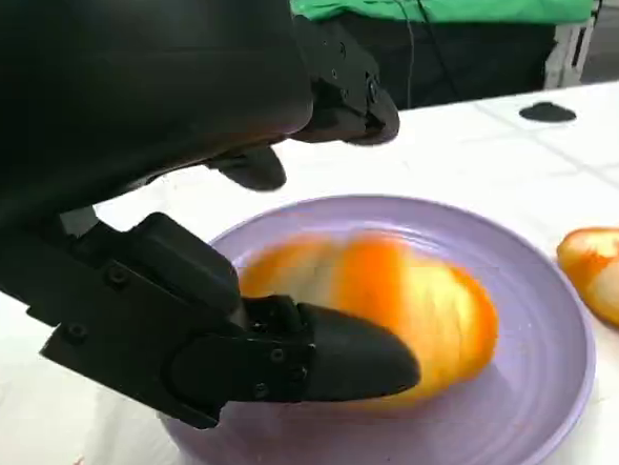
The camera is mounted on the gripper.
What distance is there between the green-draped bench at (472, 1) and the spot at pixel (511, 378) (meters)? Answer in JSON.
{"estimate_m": 0.730}
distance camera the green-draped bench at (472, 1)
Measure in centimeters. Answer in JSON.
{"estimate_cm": 70.6}
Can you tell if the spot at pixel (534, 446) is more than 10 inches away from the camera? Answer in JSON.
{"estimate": false}
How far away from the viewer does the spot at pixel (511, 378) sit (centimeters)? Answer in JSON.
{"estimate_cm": 17.9}
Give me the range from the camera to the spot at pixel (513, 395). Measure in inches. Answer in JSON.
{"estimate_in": 6.8}
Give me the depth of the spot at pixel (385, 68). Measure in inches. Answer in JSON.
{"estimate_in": 29.8}
